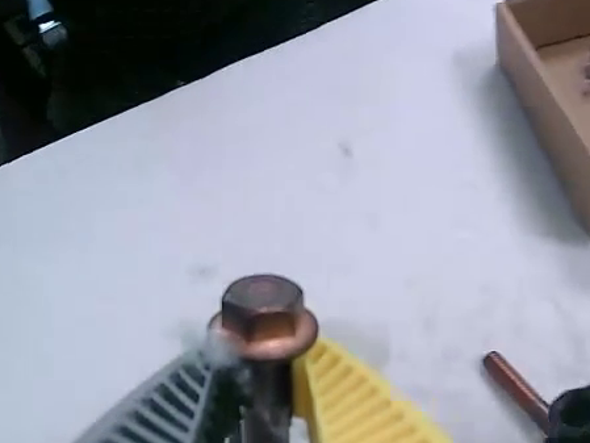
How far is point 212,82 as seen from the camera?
1.491 ft

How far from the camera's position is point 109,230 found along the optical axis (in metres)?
0.38

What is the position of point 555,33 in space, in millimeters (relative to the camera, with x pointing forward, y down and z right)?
(375, -116, 161)

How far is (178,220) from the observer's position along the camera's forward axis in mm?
373

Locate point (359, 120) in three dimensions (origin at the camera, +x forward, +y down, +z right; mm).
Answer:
(393, -67, 42)

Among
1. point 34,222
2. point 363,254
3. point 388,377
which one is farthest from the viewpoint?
point 34,222

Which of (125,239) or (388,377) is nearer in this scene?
(388,377)

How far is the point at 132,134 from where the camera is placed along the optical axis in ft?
1.43

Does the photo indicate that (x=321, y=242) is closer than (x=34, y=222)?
Yes

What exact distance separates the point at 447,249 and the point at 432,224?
1.9 cm

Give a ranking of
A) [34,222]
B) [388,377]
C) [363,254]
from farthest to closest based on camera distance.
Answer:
[34,222] > [363,254] > [388,377]

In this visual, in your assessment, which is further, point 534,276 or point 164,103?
point 164,103

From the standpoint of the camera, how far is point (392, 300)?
30.1cm

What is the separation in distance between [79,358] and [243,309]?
0.782 ft

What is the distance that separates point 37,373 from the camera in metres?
0.32

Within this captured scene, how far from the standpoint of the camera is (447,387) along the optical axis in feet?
0.87

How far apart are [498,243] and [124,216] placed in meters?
0.23

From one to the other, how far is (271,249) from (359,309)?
68 mm

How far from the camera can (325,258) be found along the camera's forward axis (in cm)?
32.8

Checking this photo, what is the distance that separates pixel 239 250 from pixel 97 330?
0.300ft

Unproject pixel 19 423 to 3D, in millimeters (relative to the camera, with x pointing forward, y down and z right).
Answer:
(302, 104, -142)

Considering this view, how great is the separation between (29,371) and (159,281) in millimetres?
84

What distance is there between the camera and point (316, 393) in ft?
0.36
